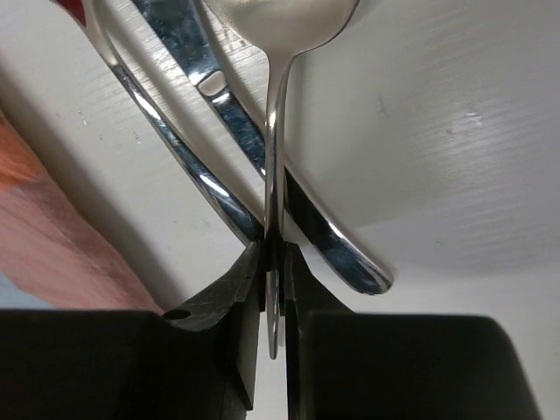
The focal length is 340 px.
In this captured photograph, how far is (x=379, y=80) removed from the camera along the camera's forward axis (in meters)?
0.109

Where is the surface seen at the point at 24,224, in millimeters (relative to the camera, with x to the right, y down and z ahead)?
(-119, 8, 153)

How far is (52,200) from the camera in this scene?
0.143 meters

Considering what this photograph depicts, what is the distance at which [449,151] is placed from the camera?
11.9 cm

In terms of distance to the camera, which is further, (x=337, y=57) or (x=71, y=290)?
(x=71, y=290)

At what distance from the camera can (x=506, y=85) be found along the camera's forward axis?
0.340 ft

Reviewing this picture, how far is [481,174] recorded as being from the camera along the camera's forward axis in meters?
0.121

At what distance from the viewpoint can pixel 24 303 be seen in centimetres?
20.7

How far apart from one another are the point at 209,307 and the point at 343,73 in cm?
8.1

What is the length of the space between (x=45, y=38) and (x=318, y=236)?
125 millimetres

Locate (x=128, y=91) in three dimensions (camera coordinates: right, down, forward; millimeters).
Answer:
(-59, -43, 126)

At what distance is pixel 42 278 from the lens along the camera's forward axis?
0.188 metres

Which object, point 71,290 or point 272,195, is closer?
point 272,195

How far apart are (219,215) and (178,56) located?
0.217 feet

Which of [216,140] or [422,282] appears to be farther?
[422,282]

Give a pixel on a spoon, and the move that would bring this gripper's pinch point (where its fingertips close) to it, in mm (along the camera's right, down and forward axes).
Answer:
(274, 150), offset (1, -40, -24)

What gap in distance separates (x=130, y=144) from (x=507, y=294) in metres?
0.174

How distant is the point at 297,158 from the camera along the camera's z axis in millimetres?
130
